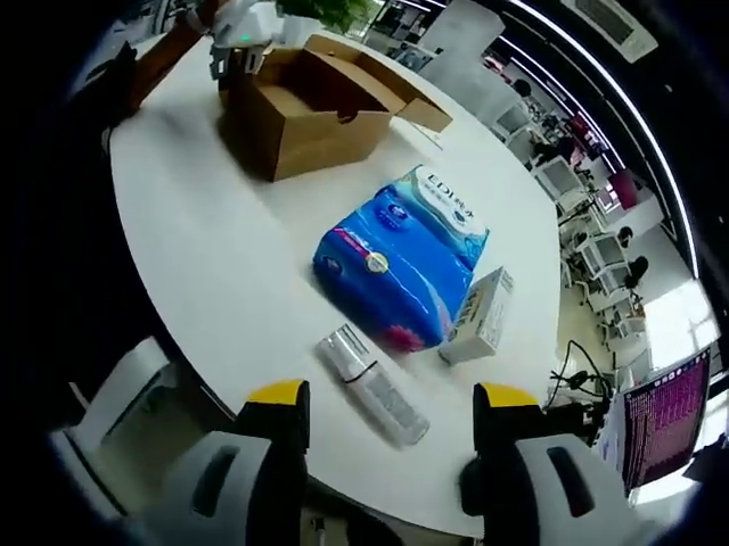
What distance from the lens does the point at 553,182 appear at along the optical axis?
180.5cm

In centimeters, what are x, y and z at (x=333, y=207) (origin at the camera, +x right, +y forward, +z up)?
(-5.6, 27.1, 8.2)

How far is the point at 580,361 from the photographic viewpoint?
1.999m

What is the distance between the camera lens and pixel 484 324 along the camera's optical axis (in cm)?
21.3

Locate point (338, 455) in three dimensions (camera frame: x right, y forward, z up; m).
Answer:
(-0.037, 0.166, -0.156)

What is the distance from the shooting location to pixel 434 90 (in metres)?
0.768

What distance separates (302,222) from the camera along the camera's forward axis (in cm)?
24.5

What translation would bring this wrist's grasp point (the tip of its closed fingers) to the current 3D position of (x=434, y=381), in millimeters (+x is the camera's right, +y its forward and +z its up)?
(46, 109, -56)

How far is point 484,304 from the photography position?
24.1cm

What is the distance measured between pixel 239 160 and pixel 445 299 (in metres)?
0.290

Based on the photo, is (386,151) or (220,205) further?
(386,151)

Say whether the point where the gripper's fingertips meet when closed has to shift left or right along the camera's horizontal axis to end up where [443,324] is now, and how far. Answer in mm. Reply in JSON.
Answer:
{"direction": "right", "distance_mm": 42}

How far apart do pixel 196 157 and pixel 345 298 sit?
0.267 m

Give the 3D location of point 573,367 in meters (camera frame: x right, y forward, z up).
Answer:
(2.109, 1.870, -0.994)

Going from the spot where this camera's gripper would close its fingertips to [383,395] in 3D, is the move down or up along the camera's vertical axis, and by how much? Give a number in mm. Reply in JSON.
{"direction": "down", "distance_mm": 39}

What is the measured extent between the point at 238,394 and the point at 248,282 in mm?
99

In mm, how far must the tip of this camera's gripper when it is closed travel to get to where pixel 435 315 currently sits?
82

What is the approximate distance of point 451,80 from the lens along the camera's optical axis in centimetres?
84.7

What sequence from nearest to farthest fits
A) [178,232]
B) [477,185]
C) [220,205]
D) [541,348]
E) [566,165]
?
1. [178,232]
2. [220,205]
3. [541,348]
4. [477,185]
5. [566,165]

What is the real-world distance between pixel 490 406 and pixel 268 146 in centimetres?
29.6

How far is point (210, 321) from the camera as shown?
165mm

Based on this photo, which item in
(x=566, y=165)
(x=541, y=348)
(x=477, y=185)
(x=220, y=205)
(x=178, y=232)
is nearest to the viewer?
(x=178, y=232)

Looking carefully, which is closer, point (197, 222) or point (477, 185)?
point (197, 222)

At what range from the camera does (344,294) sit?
22.2 cm

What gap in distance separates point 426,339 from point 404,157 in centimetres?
32.5

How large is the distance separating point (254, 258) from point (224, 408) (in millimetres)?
141

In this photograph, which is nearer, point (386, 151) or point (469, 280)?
point (469, 280)
